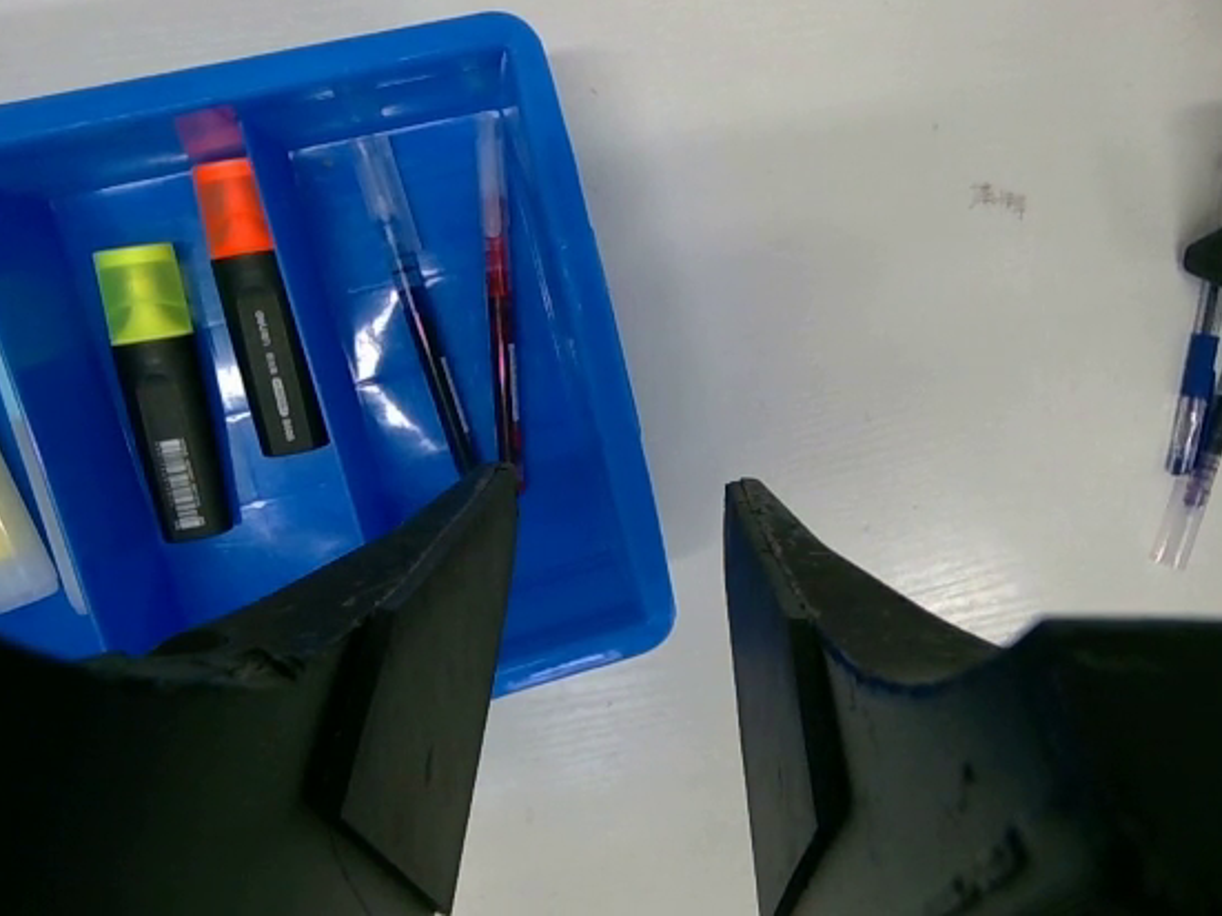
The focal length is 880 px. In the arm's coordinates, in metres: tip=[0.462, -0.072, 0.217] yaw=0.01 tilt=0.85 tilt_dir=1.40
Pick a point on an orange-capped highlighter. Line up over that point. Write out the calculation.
Orange-capped highlighter: at (273, 362)
Going straight down, the gripper lands at: (539, 406)
Offset right in the image ~ -0.094 m
Offset up in the image ~ 0.018 m
Image right, in the arm's axes = (cos(yaw), sin(yaw)) = (cos(0.01), sin(0.01)) = (1.000, 0.010)
Image up, in the arm's axes = (-sin(yaw), cos(yaw)) = (-0.010, 1.000)
Move = offset right * image right + offset up * image up = -0.094 * (1.000, 0.010) + 0.018 * (-0.010, 1.000) = (-0.094, 0.017) m
New position = tip + move = (0.462, -0.072) + (-0.094, 0.017) = (0.368, -0.055) m
Distance to move = sqrt((-0.094)**2 + 0.017**2) = 0.096 m
Lined up before moving (within 0.02 m)? 0.096 >= 0.02, so no
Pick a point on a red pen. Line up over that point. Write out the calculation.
Red pen: at (489, 138)
Going straight down, the gripper lands at: (539, 406)
Offset right in the image ~ -0.018 m
Offset up in the image ~ 0.101 m
Image right, in the arm's axes = (cos(yaw), sin(yaw)) = (cos(0.01), sin(0.01)) = (1.000, 0.010)
Image up, in the arm's axes = (-sin(yaw), cos(yaw)) = (-0.010, 1.000)
Move = offset right * image right + offset up * image up = -0.018 * (1.000, 0.010) + 0.101 * (-0.010, 1.000) = (-0.019, 0.101) m
New position = tip + move = (0.462, -0.072) + (-0.019, 0.101) = (0.443, 0.029) m
Distance to move = sqrt((-0.019)**2 + 0.101**2) = 0.103 m
Lined up before moving (within 0.02 m)? 0.103 >= 0.02, so no
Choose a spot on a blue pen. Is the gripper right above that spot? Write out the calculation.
Blue pen: at (1198, 373)
Going straight down, the gripper lands at: (539, 406)
Offset right in the image ~ 0.302 m
Offset up in the image ~ 0.012 m
Image right, in the arm's axes = (cos(yaw), sin(yaw)) = (cos(0.01), sin(0.01)) = (1.000, 0.010)
Image up, in the arm's axes = (-sin(yaw), cos(yaw)) = (-0.010, 1.000)
Move = offset right * image right + offset up * image up = 0.302 * (1.000, 0.010) + 0.012 * (-0.010, 1.000) = (0.302, 0.015) m
New position = tip + move = (0.462, -0.072) + (0.302, 0.015) = (0.764, -0.057) m
Distance to move = sqrt(0.302**2 + 0.015**2) = 0.302 m
Lined up (within 0.02 m)? 0.302 >= 0.02, so no
